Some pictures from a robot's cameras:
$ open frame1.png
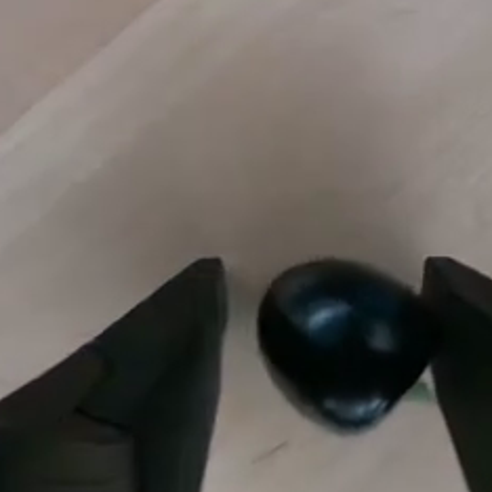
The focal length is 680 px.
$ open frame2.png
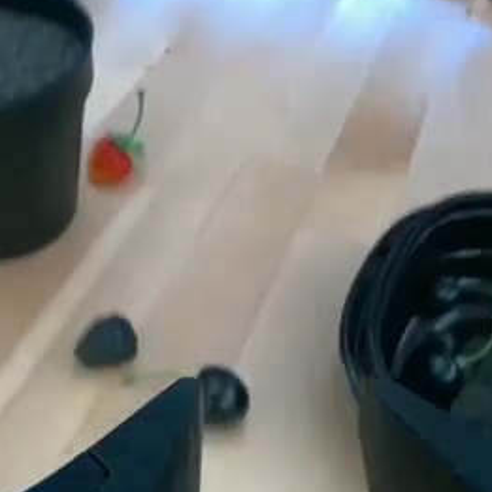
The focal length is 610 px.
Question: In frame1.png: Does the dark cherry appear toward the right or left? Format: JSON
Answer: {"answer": "right"}

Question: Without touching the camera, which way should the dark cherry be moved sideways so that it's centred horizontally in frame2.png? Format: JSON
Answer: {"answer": "right"}

